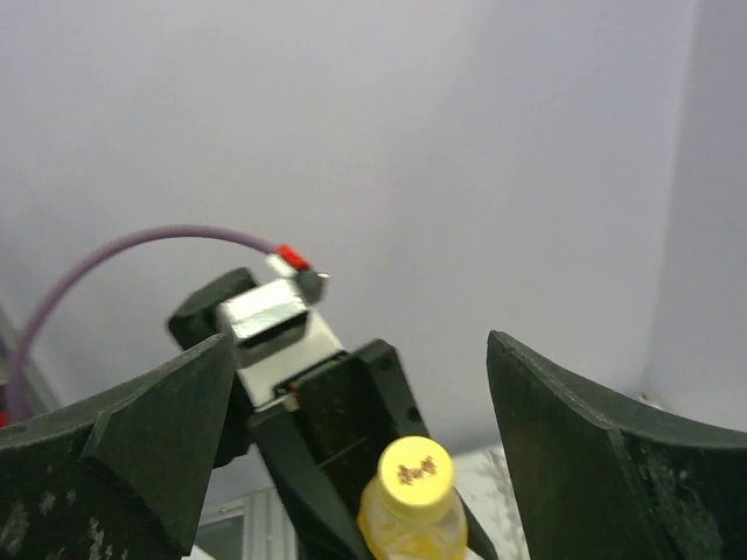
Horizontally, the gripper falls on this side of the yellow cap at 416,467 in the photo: left
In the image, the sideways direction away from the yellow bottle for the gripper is left.
